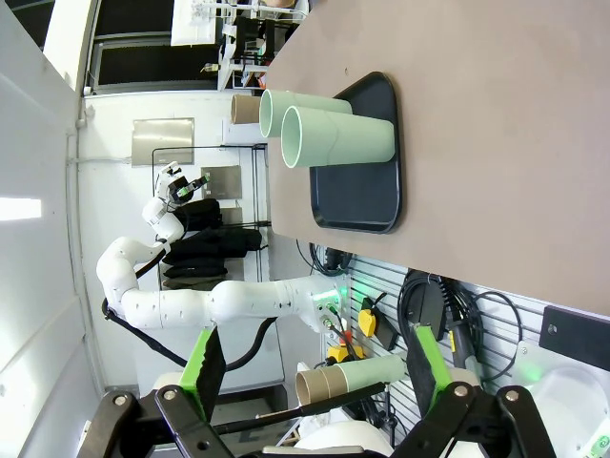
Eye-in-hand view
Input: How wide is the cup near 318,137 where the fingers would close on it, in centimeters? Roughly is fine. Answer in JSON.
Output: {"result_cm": 7}
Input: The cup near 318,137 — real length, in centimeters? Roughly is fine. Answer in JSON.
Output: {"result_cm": 17}
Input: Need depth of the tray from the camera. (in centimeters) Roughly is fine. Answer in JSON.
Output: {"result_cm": 63}
